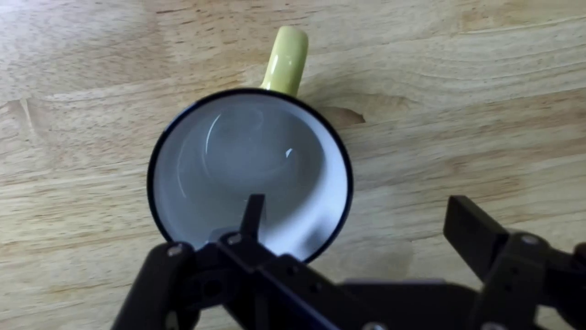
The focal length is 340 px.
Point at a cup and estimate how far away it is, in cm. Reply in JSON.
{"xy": [249, 143], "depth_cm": 23.1}
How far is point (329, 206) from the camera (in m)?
0.182
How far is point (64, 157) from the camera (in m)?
0.232
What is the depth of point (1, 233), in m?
0.244
